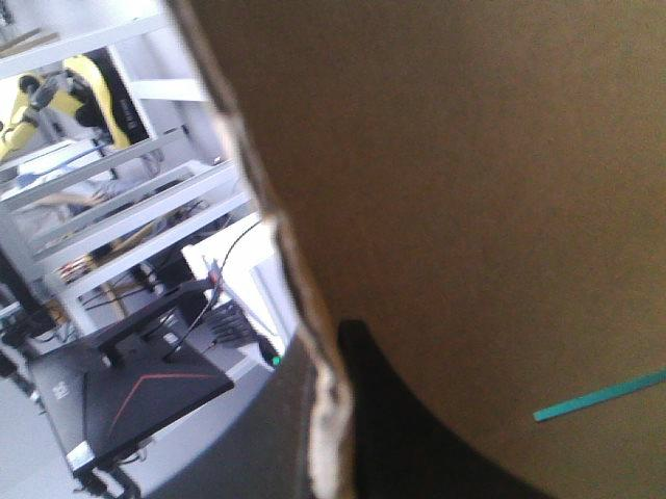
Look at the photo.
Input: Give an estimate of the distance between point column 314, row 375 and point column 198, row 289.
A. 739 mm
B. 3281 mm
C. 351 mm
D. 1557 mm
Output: D
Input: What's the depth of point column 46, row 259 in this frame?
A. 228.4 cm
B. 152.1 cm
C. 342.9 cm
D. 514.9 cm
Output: B
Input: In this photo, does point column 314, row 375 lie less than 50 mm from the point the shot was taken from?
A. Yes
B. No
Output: B
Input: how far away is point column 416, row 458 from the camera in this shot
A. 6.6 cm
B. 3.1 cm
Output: A
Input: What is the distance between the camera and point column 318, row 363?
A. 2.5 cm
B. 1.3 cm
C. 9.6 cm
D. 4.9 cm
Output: C
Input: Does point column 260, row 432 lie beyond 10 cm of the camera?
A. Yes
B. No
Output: B
